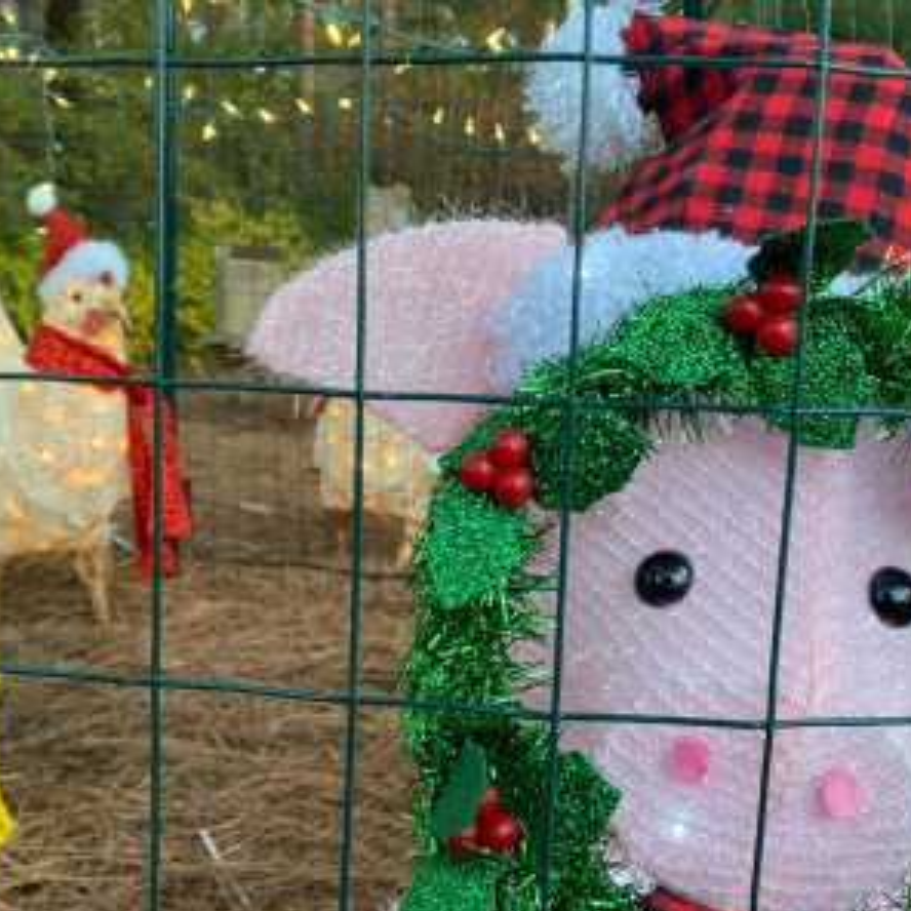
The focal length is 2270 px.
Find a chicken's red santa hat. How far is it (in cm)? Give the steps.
Pixel: (72, 247)
Endpoints: (29, 192), (121, 287)
Span in pixels = √((121 − 29)² + (287 − 192)²) = 132 px
True span ≈ 16.3 cm
Distance from the camera = focal length × true span ÷ span in pixels = 2270 × 16.3 ÷ 132 = 280.3 cm
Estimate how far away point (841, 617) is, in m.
1.352
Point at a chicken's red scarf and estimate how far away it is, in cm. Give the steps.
Pixel: (136, 438)
Endpoints: (47, 324), (176, 570)
Span in pixels = √((176 − 47)² + (570 − 324)²) = 278 px
True span ≈ 32.6 cm
Distance from the camera = focal length × true span ÷ span in pixels = 2270 × 32.6 ÷ 278 = 266.2 cm
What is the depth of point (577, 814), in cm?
132.9
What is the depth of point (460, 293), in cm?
143.3
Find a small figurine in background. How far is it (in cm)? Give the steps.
Pixel: (60, 423)
Endpoints: (44, 186), (100, 623)
Span in pixels = √((100 − 44)² + (623 − 186)²) = 441 px
True span ≈ 51.4 cm
Distance from the camera = focal length × true span ÷ span in pixels = 2270 × 51.4 ÷ 441 = 264.6 cm
